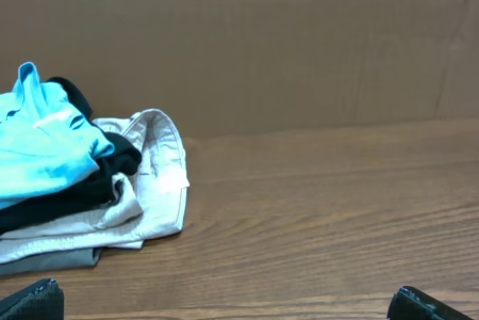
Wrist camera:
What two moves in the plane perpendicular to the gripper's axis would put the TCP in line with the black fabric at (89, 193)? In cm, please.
left by 14.0 and down by 9.5

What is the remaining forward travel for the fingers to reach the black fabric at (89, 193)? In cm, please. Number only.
23.3

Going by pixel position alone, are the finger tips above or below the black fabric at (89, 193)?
below

